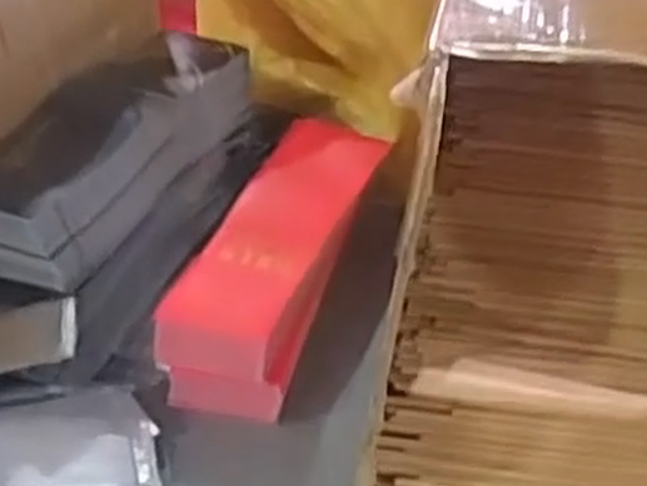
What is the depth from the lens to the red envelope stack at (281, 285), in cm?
74.1
